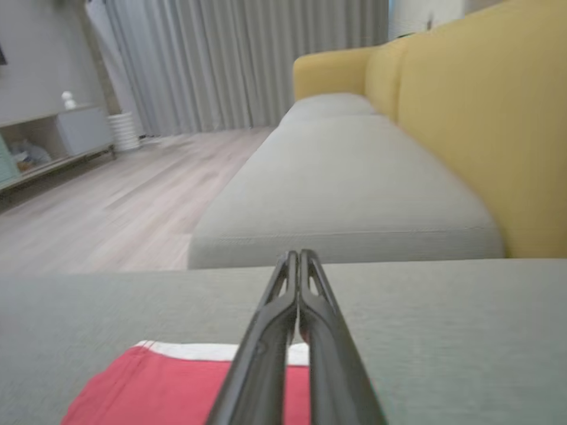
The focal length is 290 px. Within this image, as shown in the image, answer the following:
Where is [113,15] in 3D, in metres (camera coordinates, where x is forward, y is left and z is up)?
(3.287, 1.826, 2.120)

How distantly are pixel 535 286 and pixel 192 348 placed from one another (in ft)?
1.08

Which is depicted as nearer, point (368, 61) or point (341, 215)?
point (341, 215)

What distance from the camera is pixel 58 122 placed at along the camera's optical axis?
88.54 inches

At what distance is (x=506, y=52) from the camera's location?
50.3 centimetres

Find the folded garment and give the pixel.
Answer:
(165, 383)

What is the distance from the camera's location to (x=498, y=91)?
519 millimetres

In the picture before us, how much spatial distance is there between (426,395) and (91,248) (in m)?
1.43

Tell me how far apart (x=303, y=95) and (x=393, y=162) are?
213.2 cm

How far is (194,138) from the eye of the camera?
336.5cm

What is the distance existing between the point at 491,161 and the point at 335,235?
33.6 cm

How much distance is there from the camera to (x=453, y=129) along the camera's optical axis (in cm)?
71.5

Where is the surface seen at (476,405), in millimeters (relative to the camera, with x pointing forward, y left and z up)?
(165, -122, -122)

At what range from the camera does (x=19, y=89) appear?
91.01 inches

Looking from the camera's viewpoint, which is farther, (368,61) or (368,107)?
(368,61)

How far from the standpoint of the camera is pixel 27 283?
0.38m

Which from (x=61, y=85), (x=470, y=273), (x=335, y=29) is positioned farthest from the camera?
(x=335, y=29)

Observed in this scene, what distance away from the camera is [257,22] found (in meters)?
3.12
